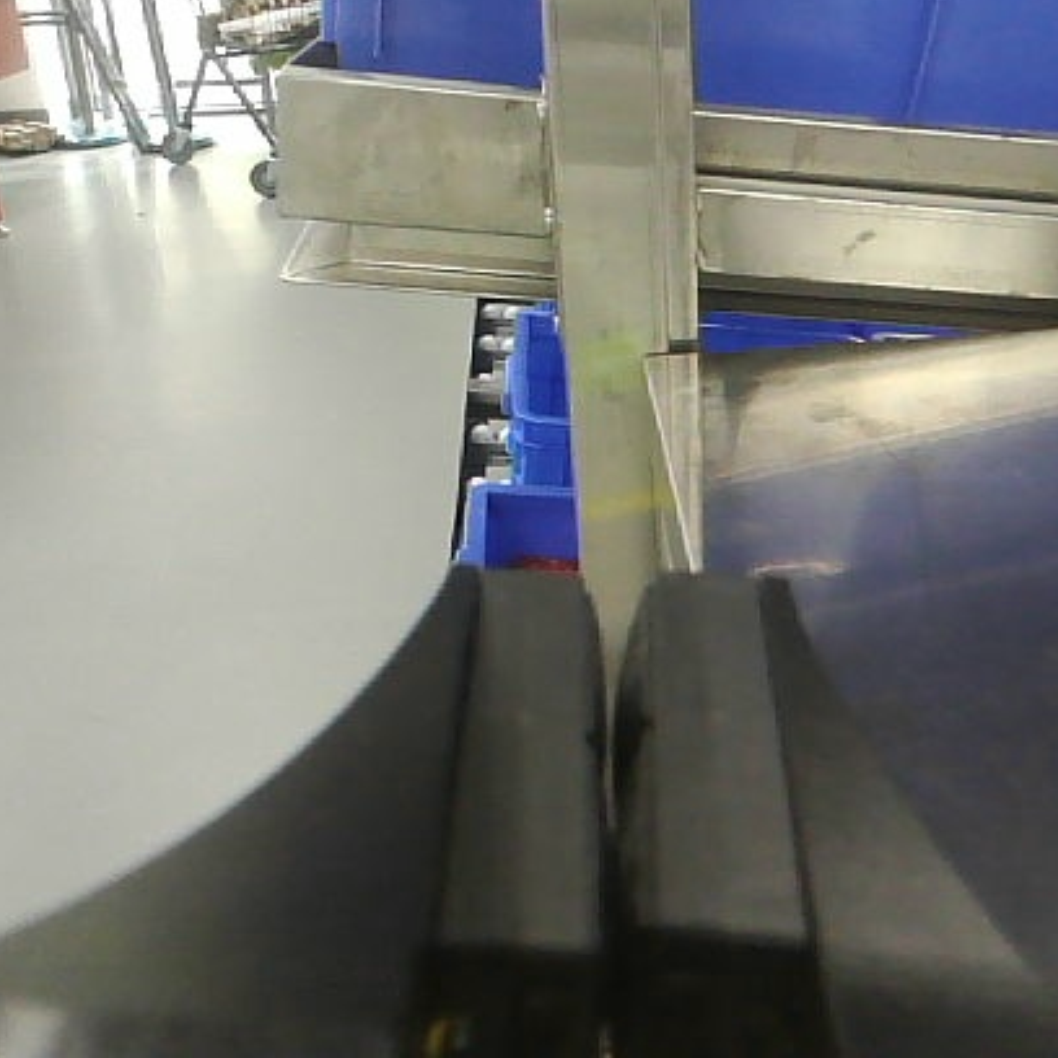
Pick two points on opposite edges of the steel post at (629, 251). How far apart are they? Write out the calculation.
Real size ≈ 6.0 cm
Opposite edges: (558, 254), (693, 250)
Apparent size = sqrt((693 - 558)^2 + (254 - 250)^2) = 135 px
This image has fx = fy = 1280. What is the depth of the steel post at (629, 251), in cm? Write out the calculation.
Depth = focal length * real size / apparent size = 1280 * 6.0 / 135 = 56.9 cm
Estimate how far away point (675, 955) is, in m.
0.07
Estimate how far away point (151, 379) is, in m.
2.45
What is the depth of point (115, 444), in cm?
217.5
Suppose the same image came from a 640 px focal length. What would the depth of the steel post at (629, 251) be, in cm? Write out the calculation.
Depth = focal length * real size / apparent size = 640 * 6.0 / 135 = 28.4 cm
